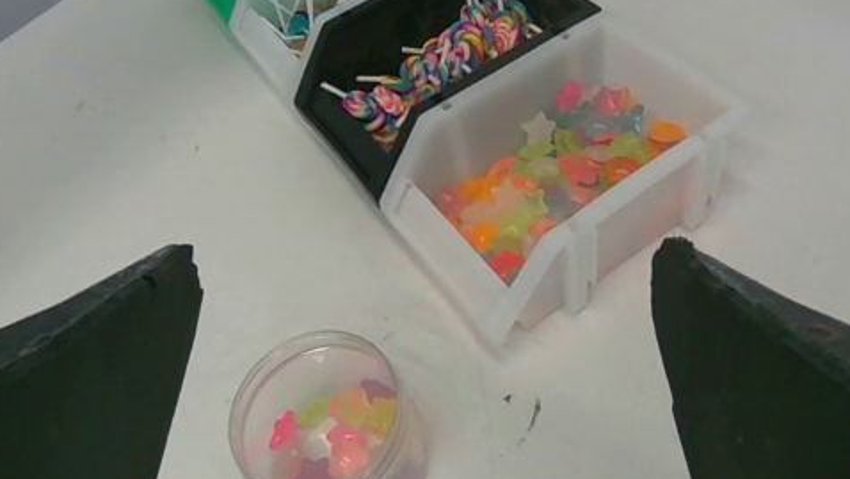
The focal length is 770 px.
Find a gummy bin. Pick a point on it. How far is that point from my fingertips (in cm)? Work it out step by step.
Where the fingertips would meet: at (422, 259), depth ≈ 14.9 cm
Gummy bin: at (468, 132), depth ≈ 46.2 cm
Ahead = object depth - fingertip depth = 46.2 - 14.9 = 31.3 cm
Right of the fingertips ≈ 2.5 cm
Down from the fingertips ≈ -3.9 cm
Total distance = √(ahead² + right² + down²) = √(31.3² + 2.5² + (-3.9)²) = 31.6 cm
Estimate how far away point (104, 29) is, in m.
0.707
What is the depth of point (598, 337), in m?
0.420
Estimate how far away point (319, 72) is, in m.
0.531
